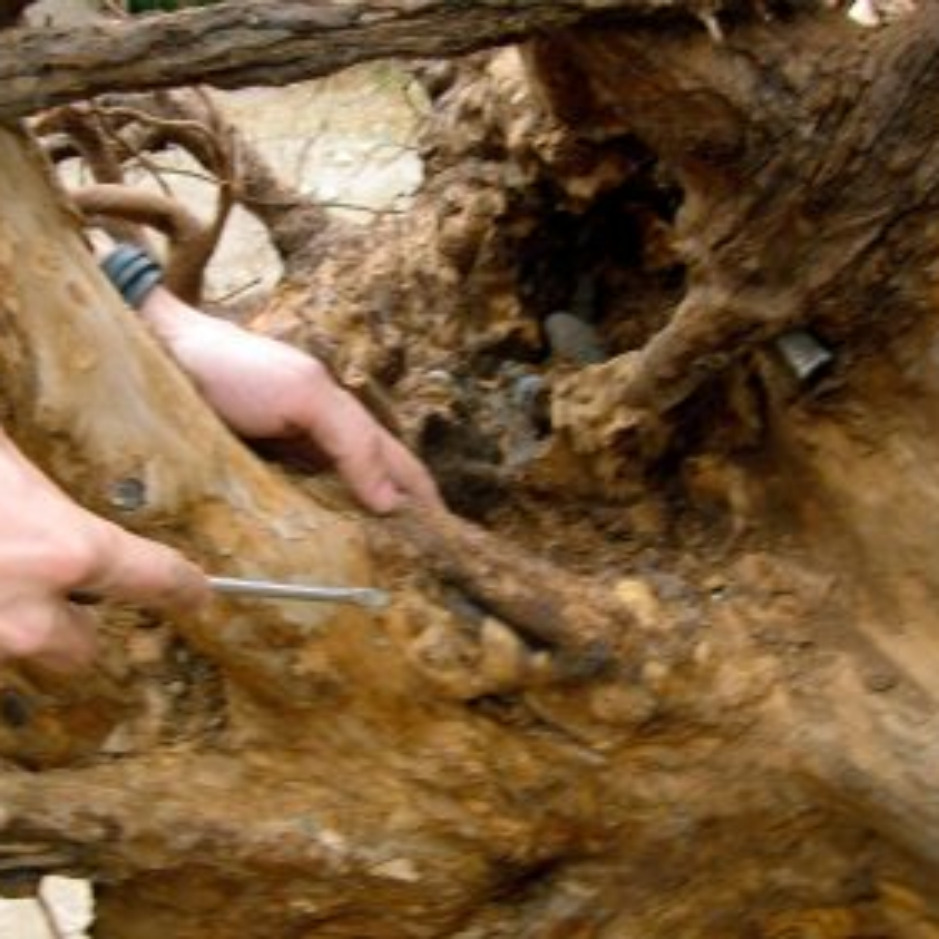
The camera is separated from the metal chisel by 86.7 centimeters.
